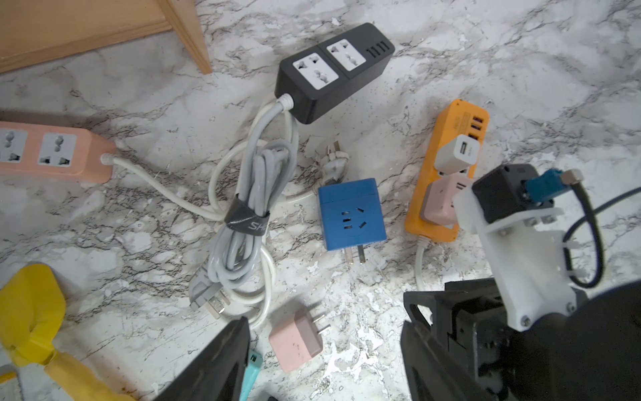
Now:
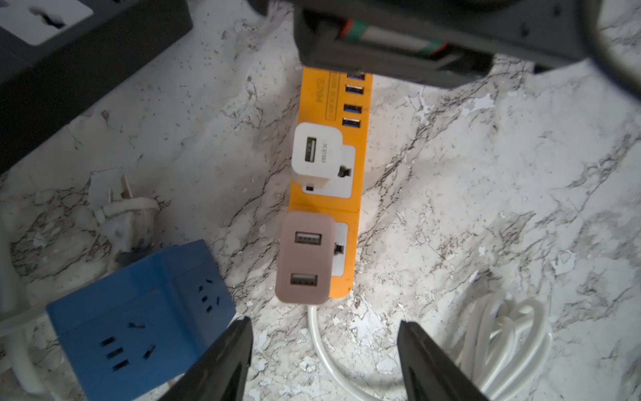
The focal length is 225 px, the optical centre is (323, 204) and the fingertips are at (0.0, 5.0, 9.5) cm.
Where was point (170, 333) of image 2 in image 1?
[374, 218]
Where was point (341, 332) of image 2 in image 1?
[431, 275]
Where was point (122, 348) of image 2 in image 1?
[350, 219]
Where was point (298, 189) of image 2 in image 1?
[434, 172]
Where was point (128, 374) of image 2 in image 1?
[351, 232]
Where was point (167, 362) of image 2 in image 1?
[370, 232]
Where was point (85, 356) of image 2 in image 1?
[332, 217]
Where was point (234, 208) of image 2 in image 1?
[382, 177]
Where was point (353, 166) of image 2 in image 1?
[468, 171]
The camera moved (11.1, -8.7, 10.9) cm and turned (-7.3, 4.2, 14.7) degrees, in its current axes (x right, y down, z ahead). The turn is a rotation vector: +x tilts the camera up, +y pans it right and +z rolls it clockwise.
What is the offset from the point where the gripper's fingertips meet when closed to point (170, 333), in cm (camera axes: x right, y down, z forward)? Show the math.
Same point in image 1: (374, 218)
Lens distortion: small
Corrected for the turn = (374, 218) rotated by (7.3, -4.2, -14.7) degrees = (355, 178)
Disparity in x = 355 - 170 = 185 px
Pixels from centre = 355 - 323 = 32 px
Depth = (focal length * move right - pixels from centre * move ahead) / disparity = (225 * 11.1 - 32 * 10.9) / 185 = (2497.5 - 348.8) / 185 = 2148.7 / 185 = 11.6 cm
Right of the camera ≈ -7.9 cm
Down from the camera ≈ 6.2 cm
From the fingertips = (right, down, depth) - fingertips = (-7.9, 6.2, 11.6) - (0.0, 5.0, 9.5) = (-7.9, 1.2, 2.1) cm
Between the fingers? no
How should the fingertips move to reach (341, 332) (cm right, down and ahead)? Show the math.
Same point in image 1: (431, 275)
Lens distortion: small
Corrected for the turn = (431, 275) rotated by (7.3, -4.2, -14.7) degrees = (419, 217)
Disparity in y = 217 - 332 = -115 px
Pixels from centre = 217 - 204 = 13 px
Depth = (focal length * move down - pixels from centre * move ahead) / disparity = (225 * (-8.7) - 13 * 10.9) / (-115) = (-1957.5 - 141.7) / (-115) = -2099.2 / (-115) = 18.3 cm
Right of the camera ≈ 1.4 cm
Down from the camera ≈ 9.8 cm
From the fingertips = (right, down, depth) - fingertips = (1.4, 9.8, 18.3) - (0.0, 5.0, 9.5) = (1.4, 4.8, 8.8) cm
Between the fingers? no
